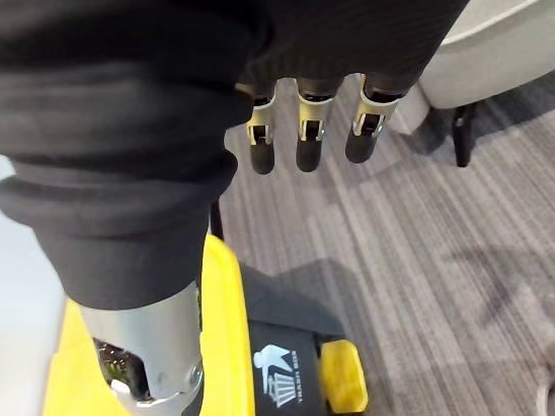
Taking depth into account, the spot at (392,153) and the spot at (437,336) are 40.7 centimetres apart.
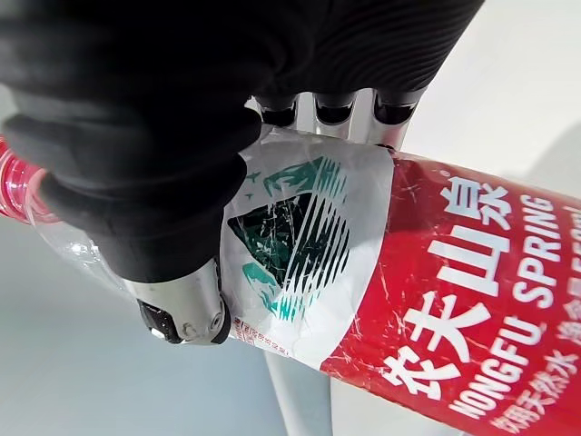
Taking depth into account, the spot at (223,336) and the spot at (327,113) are 11.1 centimetres apart.
